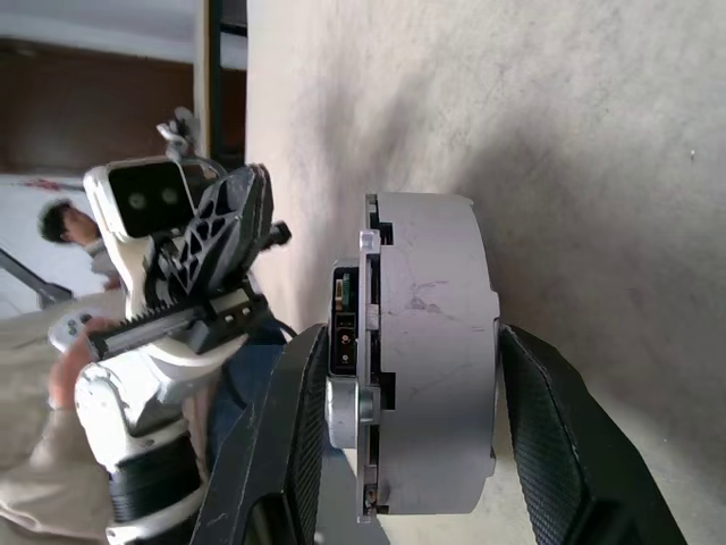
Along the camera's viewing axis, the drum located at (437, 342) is 9 centimeters out.
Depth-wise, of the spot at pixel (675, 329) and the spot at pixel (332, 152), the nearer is the spot at pixel (675, 329).
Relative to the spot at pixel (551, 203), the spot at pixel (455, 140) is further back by 4 centimeters.
